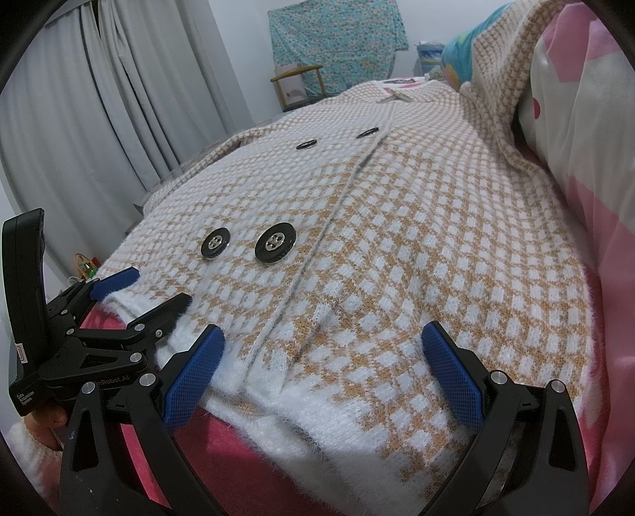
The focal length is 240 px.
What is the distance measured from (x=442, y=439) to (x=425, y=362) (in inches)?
1.75

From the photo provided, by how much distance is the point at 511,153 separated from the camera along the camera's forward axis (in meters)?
0.258

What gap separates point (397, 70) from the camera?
66.42 inches

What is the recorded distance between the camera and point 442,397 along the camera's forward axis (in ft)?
0.293

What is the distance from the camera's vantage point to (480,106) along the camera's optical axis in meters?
0.367

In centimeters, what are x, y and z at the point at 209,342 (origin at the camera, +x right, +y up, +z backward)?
(-5.2, -3.9, -10.3)

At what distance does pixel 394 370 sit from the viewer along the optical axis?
11.0cm

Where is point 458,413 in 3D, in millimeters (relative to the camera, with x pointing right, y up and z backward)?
(54, -59, -69)

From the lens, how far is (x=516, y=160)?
25.3 cm

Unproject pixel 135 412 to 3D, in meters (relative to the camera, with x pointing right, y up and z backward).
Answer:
(-0.051, -0.042, -0.043)

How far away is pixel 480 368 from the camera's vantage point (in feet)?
0.235

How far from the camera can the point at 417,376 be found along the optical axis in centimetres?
10.4

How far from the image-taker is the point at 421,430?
3.16 inches
